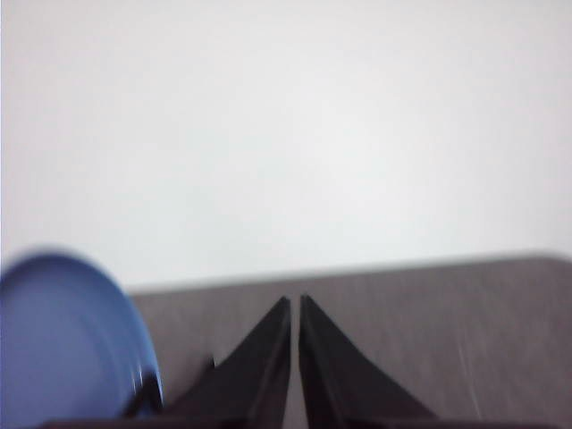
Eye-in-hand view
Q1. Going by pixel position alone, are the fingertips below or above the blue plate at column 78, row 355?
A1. In the image, the fingertips are above the blue plate at column 78, row 355.

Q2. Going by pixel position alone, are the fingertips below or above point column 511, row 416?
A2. In the picture, the fingertips are above point column 511, row 416.

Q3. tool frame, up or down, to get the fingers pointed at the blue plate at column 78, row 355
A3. In the gripper's frame, the vertical direction toward the blue plate at column 78, row 355 is down.

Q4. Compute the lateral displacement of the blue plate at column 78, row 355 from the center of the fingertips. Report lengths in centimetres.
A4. The horizontal offset in the image from the tool tip to the blue plate at column 78, row 355 is 18.0cm left.

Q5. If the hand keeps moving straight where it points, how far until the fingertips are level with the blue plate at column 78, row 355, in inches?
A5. Counting only the direction the gripper points, the blue plate at column 78, row 355 is ahead of the jaw tips by 6.6in.

